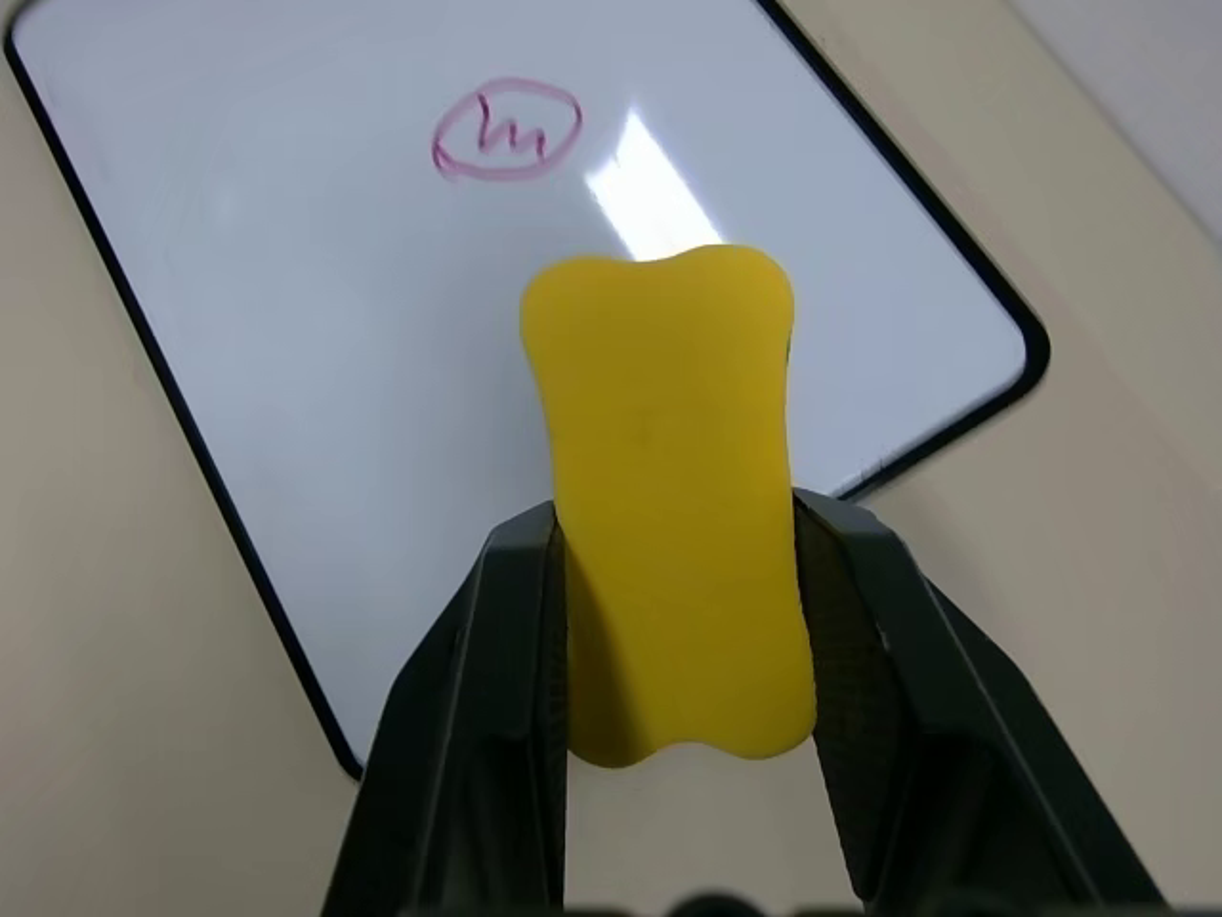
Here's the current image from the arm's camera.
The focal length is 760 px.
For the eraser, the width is twenty-eight millimetres.
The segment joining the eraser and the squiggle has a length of one hundred forty-four millimetres.
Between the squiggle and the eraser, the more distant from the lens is the squiggle.
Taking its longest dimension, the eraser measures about fifty-nine millimetres.
